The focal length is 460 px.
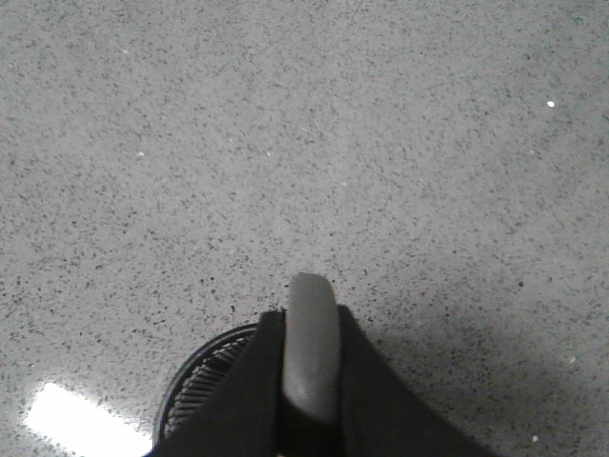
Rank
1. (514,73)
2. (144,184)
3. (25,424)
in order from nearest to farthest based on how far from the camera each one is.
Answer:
(25,424)
(144,184)
(514,73)

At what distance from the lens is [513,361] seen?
0.280m

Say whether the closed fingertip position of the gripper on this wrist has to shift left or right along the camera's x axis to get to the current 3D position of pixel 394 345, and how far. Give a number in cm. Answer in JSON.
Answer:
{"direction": "right", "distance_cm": 5.2}

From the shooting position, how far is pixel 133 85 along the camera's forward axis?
0.365 metres

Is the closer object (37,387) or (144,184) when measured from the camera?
(37,387)

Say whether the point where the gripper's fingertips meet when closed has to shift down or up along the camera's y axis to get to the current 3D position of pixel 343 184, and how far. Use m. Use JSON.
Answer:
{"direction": "up", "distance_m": 0.056}

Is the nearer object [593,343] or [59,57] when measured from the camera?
[593,343]

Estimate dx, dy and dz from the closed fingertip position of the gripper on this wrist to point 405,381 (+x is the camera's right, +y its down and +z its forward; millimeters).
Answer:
(57, 65, 160)

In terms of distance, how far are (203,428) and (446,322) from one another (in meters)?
0.246

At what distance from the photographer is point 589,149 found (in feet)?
1.087

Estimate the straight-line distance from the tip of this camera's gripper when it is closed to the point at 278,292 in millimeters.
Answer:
184

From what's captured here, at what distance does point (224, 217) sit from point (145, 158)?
0.251 feet

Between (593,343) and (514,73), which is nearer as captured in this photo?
(593,343)

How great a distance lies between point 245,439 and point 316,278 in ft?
0.163

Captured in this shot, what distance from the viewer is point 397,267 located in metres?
0.304

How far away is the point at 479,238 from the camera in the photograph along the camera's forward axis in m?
0.309

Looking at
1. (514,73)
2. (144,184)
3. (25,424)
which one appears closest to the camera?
(25,424)

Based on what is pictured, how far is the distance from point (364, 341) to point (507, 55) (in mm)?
341

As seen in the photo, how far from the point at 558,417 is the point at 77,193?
0.337 m

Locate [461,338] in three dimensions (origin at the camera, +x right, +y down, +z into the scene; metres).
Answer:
(0.093, 0.073, 0.286)

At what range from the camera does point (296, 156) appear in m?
0.337

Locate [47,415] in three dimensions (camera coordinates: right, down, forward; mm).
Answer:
(-153, 115, 275)

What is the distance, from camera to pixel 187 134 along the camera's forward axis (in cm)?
34.6

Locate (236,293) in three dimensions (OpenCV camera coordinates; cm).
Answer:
(-4.6, 4.8, 30.0)

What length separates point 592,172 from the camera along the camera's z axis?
32.5 cm

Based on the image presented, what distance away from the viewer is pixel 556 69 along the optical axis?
358mm

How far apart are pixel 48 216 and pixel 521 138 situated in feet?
1.107
